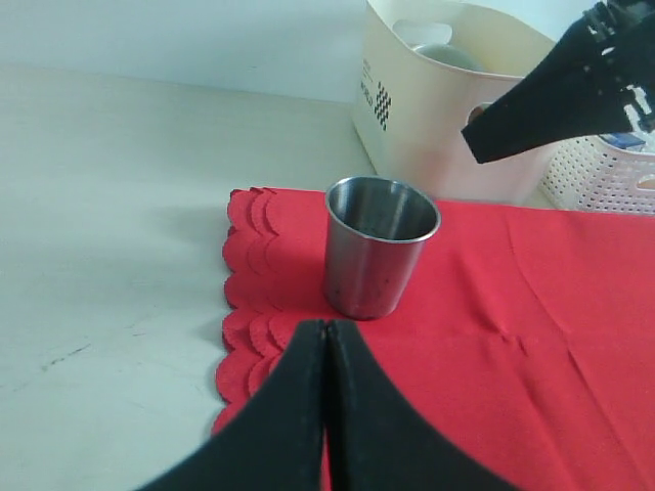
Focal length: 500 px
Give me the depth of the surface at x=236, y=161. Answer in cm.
51 centimetres
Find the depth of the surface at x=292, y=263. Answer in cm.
38 centimetres
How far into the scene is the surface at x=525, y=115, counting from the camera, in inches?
11 inches
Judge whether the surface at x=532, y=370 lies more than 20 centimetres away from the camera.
yep
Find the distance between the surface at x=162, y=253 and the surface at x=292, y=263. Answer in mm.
100 millimetres
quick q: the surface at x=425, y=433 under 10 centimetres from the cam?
yep
